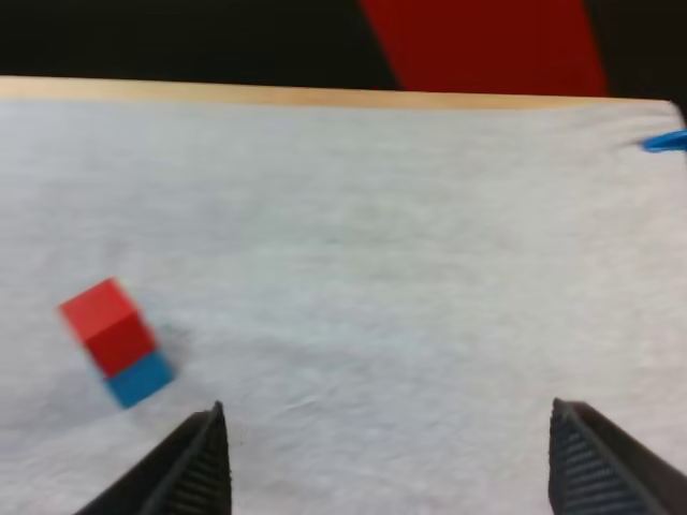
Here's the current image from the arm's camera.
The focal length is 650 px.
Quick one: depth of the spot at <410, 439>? 40.7 cm
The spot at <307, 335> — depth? 47.2 cm
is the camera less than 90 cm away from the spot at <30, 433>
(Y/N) Y
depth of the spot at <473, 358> 44.5 cm
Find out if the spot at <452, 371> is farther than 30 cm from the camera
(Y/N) Y
